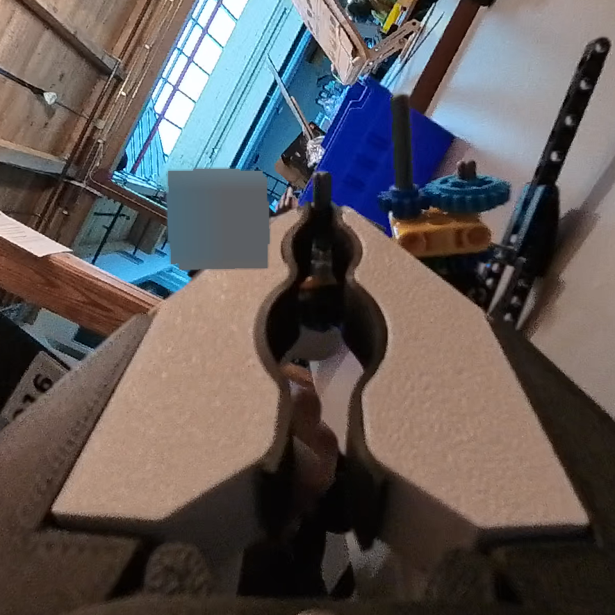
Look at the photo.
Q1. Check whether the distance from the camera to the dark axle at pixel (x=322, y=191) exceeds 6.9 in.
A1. No.

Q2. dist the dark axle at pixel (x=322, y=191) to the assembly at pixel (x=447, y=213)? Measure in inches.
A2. 1.3 in.

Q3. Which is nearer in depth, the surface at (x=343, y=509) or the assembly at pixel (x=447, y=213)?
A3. The assembly at pixel (x=447, y=213).

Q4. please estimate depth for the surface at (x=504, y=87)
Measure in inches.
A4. 17.4 in.

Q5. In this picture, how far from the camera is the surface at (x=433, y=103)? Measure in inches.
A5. 29.3 in.

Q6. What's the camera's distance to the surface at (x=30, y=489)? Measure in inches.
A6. 2.8 in.

